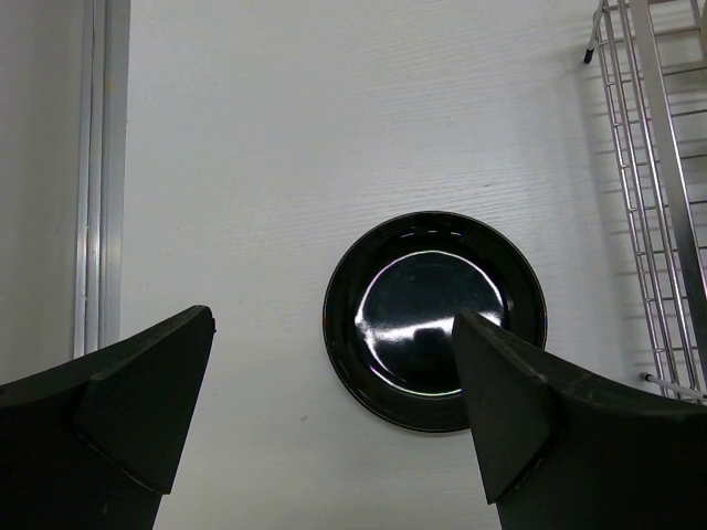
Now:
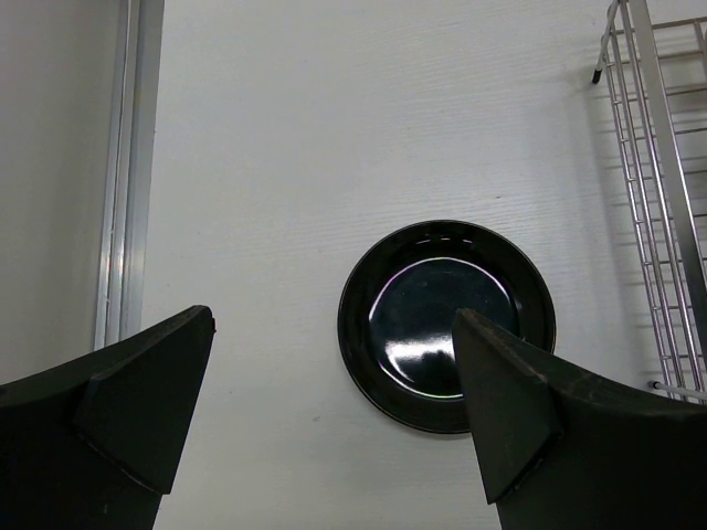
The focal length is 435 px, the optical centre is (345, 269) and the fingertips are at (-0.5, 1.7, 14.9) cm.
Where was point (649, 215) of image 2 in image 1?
[642, 203]
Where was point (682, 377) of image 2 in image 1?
[675, 370]
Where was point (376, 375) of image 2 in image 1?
[364, 374]
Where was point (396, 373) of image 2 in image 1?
[384, 372]
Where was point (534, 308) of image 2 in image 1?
[525, 302]
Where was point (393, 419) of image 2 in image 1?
[382, 418]
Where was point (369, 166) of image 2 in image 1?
[352, 155]
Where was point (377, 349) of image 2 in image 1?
[364, 347]
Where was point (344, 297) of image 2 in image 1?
[328, 293]
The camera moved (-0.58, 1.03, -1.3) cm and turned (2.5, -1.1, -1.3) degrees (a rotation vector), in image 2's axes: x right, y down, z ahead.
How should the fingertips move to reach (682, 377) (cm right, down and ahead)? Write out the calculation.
Match in image 1: (675, 370)
Lens distortion: small
Without the rotation = (675, 370) rotated by (-2.5, 1.1, 1.3) degrees = (690, 400)
Parallax in y = 400 - 377 = 23 px
Pixels from centre = 400 - 269 = 131 px
Depth = (focal length * move down - pixels from centre * move ahead) / parallax = (435 * 1.03 - 131 * (-1.3)) / 23 = (448.05 - (-170.3)) / 23 = 618.35 / 23 = 26.9 cm
Right of the camera ≈ 21.1 cm
Down from the camera ≈ 6.8 cm
From the fingertips = (right, down, depth) - fingertips = (21.1, 6.8, 26.9) - (-0.5, 1.7, 14.9) = (21.6, 5.1, 12.0) cm
Between the fingers? no
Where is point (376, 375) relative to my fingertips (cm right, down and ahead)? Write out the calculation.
Match in image 1: (364, 374)
Lens distortion: small
Without the rotation = (364, 374) rotated by (-2.5, 1.1, 1.3) degrees = (370, 395)
Parallax in y = 395 - 375 = 20 px
Pixels from centre = 395 - 269 = 126 px
Depth = (focal length * move down - pixels from centre * move ahead) / parallax = (435 * 1.03 - 126 * (-1.3)) / 20 = (448.05 - (-163.8)) / 20 = 611.85 / 20 = 30.6 cm
Right of the camera = (x - centre x) * depth / focal length = (376 - 345) * 30.6 / 435 = 2.2 cm
Down from the camera = (y - centre y) * depth / focal length = (375 - 269) * 30.6 / 435 = 7.5 cm
From the fingertips = (right, down, depth) - fingertips = (2.2, 7.5, 30.6) - (-0.5, 1.7, 14.9) = (2.7, 5.8, 15.7) cm
Between the fingers? no
